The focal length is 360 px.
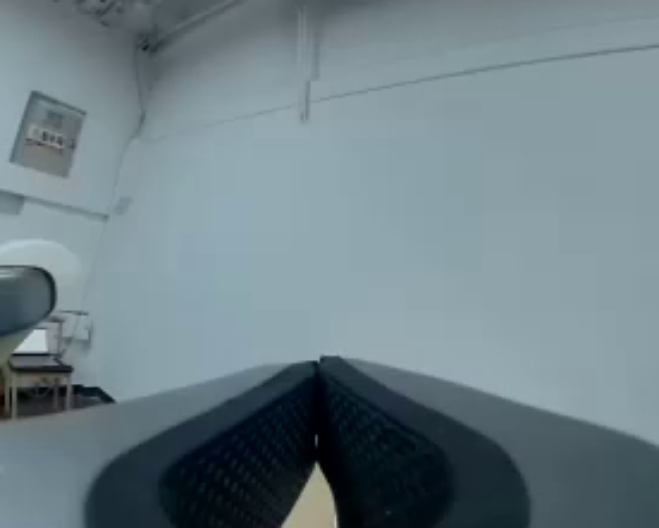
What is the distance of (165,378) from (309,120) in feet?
5.379

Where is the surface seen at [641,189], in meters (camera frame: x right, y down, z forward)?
(1.006, -0.194, 0.936)

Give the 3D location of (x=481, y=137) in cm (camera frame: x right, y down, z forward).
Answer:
(57.0, -45.6, 122.6)

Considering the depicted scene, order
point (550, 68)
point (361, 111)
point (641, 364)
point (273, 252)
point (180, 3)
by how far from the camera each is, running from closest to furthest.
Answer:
point (641, 364)
point (550, 68)
point (361, 111)
point (273, 252)
point (180, 3)

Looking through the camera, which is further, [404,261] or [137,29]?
[137,29]

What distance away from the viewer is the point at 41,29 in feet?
5.580

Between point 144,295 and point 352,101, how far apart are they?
1722 mm

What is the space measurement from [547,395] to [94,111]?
119.49 inches

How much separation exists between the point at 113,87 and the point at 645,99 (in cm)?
312.6

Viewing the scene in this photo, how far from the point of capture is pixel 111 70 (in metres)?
2.189

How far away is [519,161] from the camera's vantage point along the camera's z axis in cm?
115.2

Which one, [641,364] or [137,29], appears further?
[137,29]

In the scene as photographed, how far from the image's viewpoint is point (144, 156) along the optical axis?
2374 mm

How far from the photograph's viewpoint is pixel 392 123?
1415 millimetres

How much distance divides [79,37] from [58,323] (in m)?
1.986

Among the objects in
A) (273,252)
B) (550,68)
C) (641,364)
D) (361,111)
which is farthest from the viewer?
(273,252)

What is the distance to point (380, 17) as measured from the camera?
58.56 inches

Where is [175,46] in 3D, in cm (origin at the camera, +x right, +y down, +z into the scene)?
(-122.1, -165.0, 234.4)

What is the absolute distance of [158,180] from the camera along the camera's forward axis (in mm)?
2236

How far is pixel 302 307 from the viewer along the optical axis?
1579mm

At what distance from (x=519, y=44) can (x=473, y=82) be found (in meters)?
0.245

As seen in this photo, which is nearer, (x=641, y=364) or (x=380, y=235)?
(x=641, y=364)

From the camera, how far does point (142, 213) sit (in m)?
2.294
